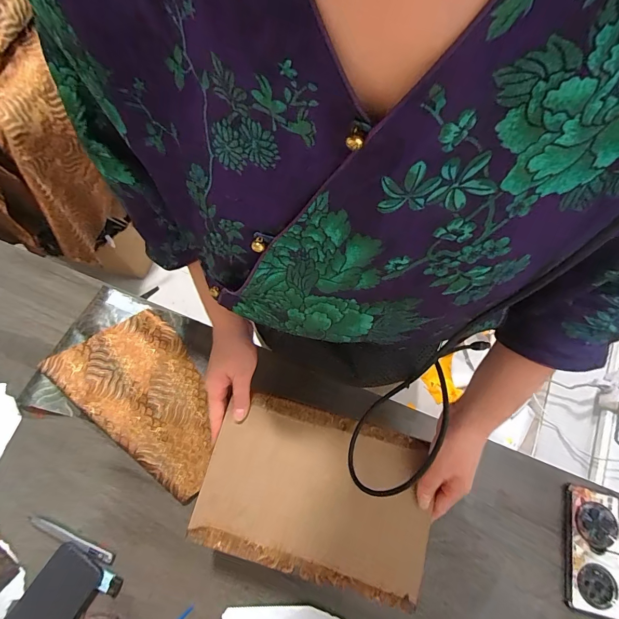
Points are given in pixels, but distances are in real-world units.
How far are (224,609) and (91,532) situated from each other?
232 millimetres

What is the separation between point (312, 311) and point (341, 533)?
28.8 cm

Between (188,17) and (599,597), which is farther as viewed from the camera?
(599,597)

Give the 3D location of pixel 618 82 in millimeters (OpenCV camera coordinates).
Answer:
(118, -86, 138)

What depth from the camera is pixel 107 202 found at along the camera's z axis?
1004 millimetres

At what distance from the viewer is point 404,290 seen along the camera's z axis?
0.24 m

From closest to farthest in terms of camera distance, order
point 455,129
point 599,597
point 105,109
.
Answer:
point 455,129
point 105,109
point 599,597

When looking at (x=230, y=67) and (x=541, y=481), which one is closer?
(x=230, y=67)

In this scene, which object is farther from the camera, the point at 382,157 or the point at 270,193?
the point at 270,193

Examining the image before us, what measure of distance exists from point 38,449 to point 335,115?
69.9cm

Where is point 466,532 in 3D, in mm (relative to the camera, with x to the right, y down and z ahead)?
(244, 347, 563)

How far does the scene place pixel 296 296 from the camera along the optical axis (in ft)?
0.93

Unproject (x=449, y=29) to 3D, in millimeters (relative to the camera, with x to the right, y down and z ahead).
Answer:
(52, -104, 134)

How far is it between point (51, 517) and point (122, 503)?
0.10 m

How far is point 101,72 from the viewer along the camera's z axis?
20.6 centimetres

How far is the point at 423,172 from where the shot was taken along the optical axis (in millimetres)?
177

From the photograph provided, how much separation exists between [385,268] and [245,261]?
0.328 feet

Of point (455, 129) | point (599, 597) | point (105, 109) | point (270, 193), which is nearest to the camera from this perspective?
point (455, 129)

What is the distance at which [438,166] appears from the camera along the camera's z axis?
17.7 centimetres

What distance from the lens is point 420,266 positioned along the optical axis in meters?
0.22

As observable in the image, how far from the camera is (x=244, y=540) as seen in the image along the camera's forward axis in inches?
16.54

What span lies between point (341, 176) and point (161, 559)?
24.02 inches

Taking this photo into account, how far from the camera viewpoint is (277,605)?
0.53 metres
